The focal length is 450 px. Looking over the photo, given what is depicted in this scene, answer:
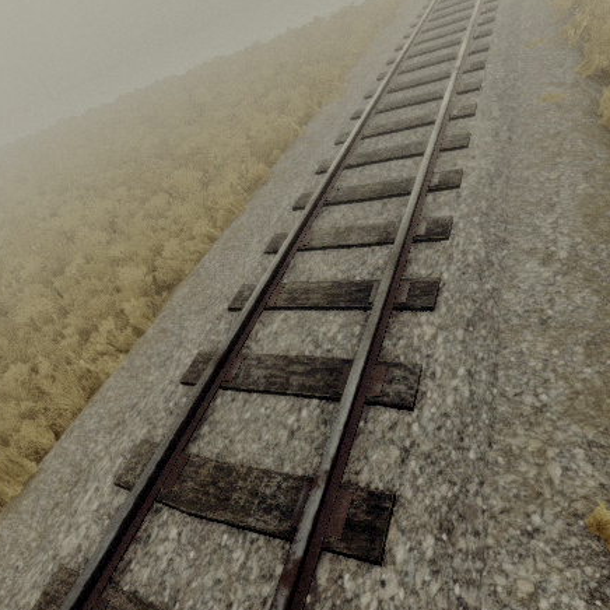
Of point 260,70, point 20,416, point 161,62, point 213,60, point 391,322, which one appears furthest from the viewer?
point 161,62

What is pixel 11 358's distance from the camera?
6894mm

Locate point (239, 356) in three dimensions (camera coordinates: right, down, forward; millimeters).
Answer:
(-737, 562, 4863)

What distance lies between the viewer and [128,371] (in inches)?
221

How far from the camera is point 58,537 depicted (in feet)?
12.4

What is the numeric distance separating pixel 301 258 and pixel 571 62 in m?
6.85

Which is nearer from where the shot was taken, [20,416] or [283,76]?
[20,416]

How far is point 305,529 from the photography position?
303cm

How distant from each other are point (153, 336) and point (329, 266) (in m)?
2.61

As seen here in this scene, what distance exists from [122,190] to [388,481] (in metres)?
11.8

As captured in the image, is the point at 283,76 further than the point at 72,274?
Yes

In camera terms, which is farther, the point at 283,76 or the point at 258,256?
the point at 283,76

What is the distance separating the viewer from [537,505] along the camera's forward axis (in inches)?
124

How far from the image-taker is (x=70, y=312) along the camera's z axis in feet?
26.4

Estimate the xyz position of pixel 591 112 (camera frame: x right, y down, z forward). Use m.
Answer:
(4.29, -2.93, 7.40)

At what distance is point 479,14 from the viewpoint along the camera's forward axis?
42.3ft

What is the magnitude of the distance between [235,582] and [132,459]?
5.39 feet

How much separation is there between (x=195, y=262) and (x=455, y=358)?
5412 millimetres

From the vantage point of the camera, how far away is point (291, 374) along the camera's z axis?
4.43 m

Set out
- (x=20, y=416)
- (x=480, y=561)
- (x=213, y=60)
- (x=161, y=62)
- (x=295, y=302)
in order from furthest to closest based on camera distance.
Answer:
(x=161, y=62)
(x=213, y=60)
(x=20, y=416)
(x=295, y=302)
(x=480, y=561)

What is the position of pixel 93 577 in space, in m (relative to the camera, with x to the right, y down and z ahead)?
(-1.60, 2.04, 3.18)

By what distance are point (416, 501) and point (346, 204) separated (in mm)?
4707
